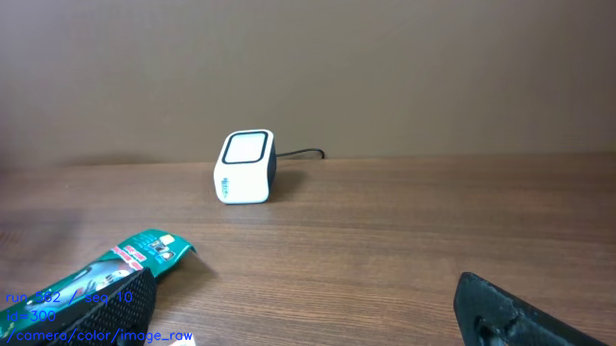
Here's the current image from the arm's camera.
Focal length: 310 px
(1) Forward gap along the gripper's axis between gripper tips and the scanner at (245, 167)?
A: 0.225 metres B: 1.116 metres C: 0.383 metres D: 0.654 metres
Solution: C
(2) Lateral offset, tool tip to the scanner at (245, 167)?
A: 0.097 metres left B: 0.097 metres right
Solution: A
